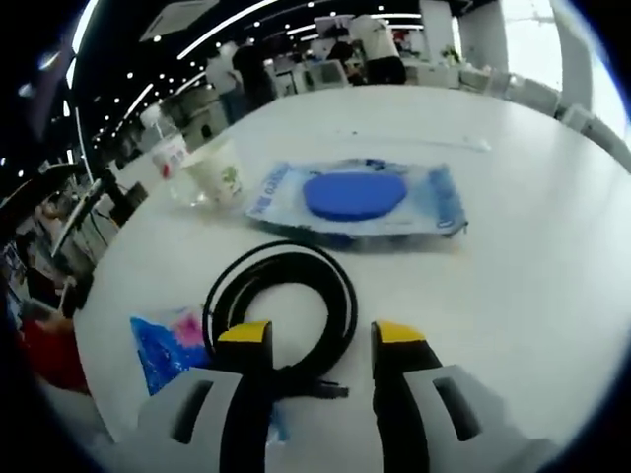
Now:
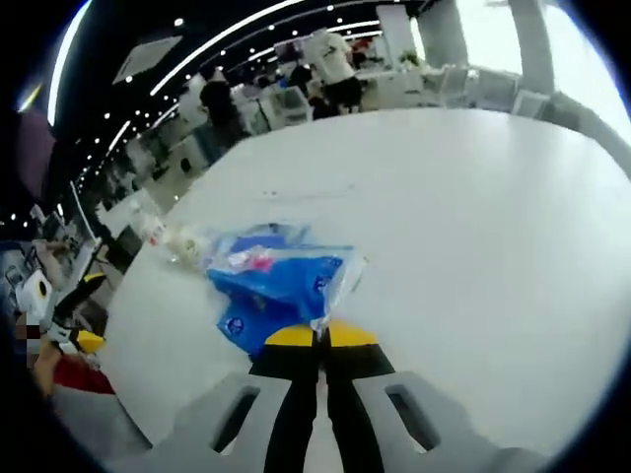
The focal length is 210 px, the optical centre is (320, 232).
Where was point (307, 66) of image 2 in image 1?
[349, 42]
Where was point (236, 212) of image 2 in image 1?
[297, 149]
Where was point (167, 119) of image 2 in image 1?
[190, 87]
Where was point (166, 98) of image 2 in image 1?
[192, 64]
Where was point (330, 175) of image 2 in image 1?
[425, 127]
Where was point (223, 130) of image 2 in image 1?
[252, 96]
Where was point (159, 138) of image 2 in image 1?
[180, 105]
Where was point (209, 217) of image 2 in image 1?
[253, 155]
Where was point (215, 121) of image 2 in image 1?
[246, 85]
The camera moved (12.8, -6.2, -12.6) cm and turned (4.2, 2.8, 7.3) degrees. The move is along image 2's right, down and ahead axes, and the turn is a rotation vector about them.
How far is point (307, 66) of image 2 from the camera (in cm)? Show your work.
Match in image 1: (349, 42)
Lens distortion: too large to triangulate
Depth by eye ≈ 197.4 cm
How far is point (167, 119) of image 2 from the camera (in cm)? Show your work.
Match in image 1: (190, 87)
Lens distortion: too large to triangulate
Depth by eye ≈ 338.2 cm
